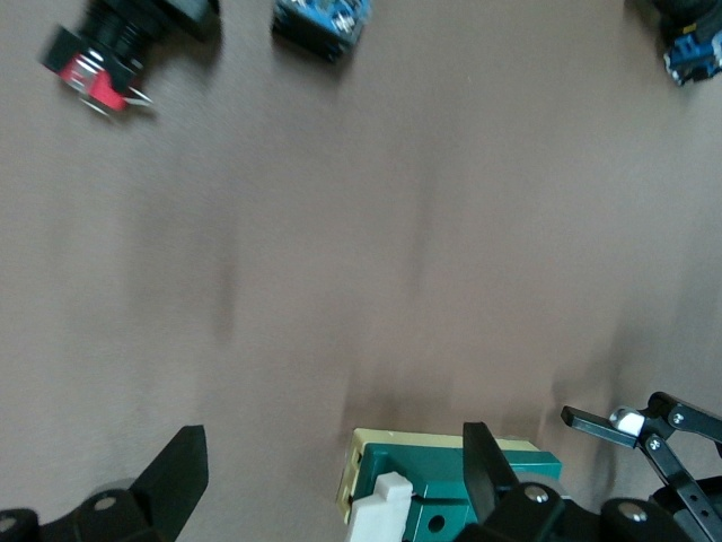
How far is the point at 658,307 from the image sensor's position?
0.946ft

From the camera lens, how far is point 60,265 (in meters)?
0.169

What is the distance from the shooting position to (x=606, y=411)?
283 millimetres

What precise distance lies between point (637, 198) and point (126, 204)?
0.933 feet

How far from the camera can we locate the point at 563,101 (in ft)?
0.795

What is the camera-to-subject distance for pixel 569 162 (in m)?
0.249

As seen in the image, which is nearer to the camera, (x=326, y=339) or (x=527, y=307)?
(x=326, y=339)

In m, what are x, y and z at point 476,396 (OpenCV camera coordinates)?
(0.063, 0.070, 0.245)

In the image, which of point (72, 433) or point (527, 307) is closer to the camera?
point (72, 433)

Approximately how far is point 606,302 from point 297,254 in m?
0.197

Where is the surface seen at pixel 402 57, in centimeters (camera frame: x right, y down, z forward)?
(1.8, -10.3, 20.7)

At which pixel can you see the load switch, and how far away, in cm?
(450,492), 19.0 cm

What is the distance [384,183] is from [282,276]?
0.066 m

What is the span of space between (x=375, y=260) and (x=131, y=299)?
109 millimetres

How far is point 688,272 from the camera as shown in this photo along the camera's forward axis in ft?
0.968

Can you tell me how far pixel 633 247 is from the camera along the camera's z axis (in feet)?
0.900

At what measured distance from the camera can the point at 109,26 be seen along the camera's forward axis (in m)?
0.150

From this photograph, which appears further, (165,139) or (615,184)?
(615,184)
